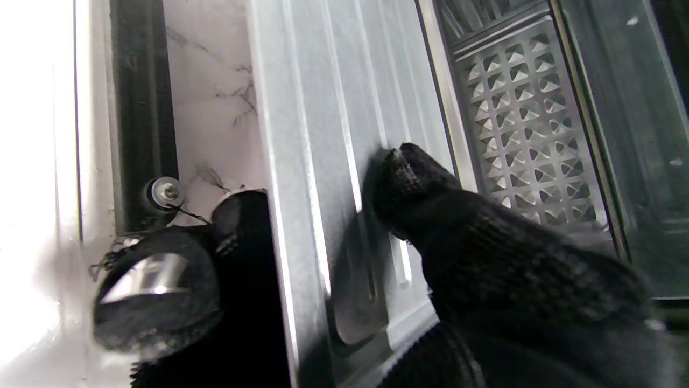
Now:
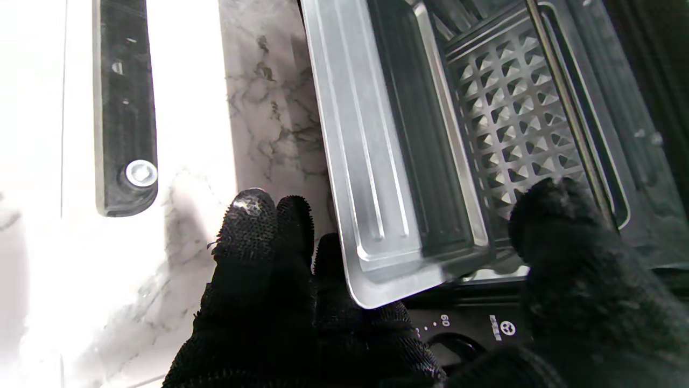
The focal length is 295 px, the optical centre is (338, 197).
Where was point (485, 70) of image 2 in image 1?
[492, 72]
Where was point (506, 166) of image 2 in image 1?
[508, 171]
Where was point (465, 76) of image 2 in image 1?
[471, 77]
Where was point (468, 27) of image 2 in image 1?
[480, 26]
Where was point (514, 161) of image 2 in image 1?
[517, 167]
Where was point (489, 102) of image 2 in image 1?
[494, 105]
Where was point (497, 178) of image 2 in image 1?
[498, 182]
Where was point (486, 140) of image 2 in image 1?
[490, 143]
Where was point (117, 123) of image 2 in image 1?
[130, 131]
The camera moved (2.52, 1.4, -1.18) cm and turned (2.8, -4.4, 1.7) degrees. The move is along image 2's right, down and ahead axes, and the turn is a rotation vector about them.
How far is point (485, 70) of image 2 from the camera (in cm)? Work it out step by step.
Match in image 1: (492, 72)
Lens distortion: small
Without the rotation = (492, 72) rotated by (-2.8, 4.4, -1.7) degrees = (515, 79)
Shift in x = 515 - 485 = 30 px
Pixels from centre = 515 - 338 = 177 px
Depth = (focal length · move right - pixels from centre · move ahead) / shift = (295 · 2.52 - 177 · (-1.18)) / 30 = (743.4 - (-208.86)) / 30 = 952.26 / 30 = 31.7 cm
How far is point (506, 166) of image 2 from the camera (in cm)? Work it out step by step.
Match in image 1: (508, 171)
Lens distortion: small
Without the rotation = (508, 171) rotated by (-2.8, 4.4, -1.7) degrees = (538, 179)
Shift in x = 538 - 506 = 32 px
Pixels from centre = 538 - 338 = 200 px
Depth = (focal length · move right - pixels from centre · move ahead) / shift = (295 · 2.52 - 200 · (-1.18)) / 32 = (743.4 - (-236)) / 32 = 979.4 / 32 = 30.6 cm
